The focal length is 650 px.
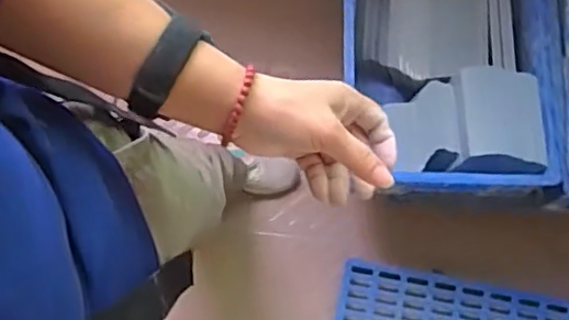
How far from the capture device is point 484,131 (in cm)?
106.6

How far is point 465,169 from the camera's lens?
3.411 feet

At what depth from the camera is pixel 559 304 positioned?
125.4cm

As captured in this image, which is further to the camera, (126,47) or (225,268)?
(225,268)

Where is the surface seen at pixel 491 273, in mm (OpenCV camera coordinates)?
(502, 271, 1545)

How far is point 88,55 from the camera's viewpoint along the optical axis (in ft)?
1.352

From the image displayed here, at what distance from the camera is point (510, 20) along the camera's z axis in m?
1.101

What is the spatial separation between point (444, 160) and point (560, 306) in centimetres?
42.6

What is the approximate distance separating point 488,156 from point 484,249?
621mm

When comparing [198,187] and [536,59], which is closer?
[198,187]

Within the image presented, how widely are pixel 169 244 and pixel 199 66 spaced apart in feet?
0.630

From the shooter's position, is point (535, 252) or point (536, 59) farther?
point (535, 252)

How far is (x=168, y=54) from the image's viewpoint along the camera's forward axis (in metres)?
0.405

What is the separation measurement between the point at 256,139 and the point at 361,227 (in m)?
0.869

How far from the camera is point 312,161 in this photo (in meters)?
0.500

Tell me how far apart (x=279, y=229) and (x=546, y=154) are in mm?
544

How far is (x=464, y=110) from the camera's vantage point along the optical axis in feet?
3.548

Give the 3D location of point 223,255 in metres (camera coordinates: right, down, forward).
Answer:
(-0.119, 0.190, 1.332)

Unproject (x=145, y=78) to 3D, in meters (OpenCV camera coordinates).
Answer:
(-0.086, -0.051, 0.409)

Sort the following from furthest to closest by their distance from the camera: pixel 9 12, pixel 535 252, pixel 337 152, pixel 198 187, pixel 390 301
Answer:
pixel 535 252 > pixel 390 301 > pixel 198 187 > pixel 337 152 > pixel 9 12

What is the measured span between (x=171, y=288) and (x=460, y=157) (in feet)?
2.216

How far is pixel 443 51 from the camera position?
1113 millimetres

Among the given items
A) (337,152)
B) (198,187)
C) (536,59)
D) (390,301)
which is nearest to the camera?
(337,152)
